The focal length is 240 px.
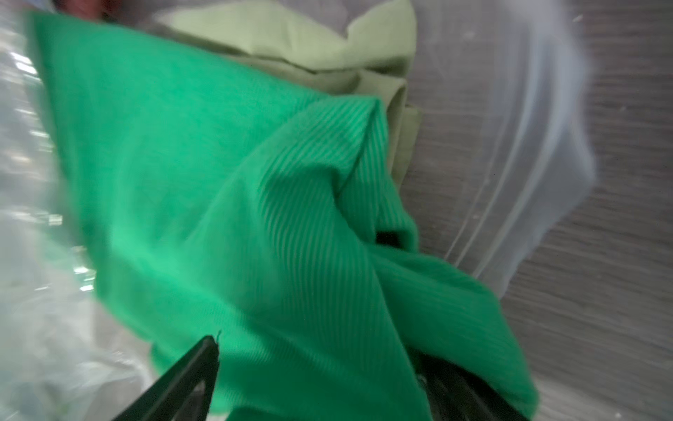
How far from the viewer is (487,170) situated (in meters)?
0.095

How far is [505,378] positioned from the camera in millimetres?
65

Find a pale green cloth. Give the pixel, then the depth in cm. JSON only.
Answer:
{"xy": [292, 47], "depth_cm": 9.6}

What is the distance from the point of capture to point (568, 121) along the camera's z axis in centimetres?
8.3

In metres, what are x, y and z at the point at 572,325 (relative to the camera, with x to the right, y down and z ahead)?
(0.092, 0.040, 0.089)

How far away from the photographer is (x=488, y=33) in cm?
8.8

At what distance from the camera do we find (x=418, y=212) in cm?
10.7

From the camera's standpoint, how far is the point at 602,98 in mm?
78

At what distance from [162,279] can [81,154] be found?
0.092m

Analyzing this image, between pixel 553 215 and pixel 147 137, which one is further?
pixel 147 137

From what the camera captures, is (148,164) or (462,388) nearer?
(462,388)

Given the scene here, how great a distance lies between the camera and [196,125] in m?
0.100

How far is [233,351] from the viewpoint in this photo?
0.298ft

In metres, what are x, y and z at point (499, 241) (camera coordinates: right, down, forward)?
(0.069, 0.012, 0.096)

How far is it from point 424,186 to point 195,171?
10.1cm

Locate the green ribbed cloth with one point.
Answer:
(218, 182)

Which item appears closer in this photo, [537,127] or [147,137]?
[537,127]

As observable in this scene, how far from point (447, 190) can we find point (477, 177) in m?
0.012
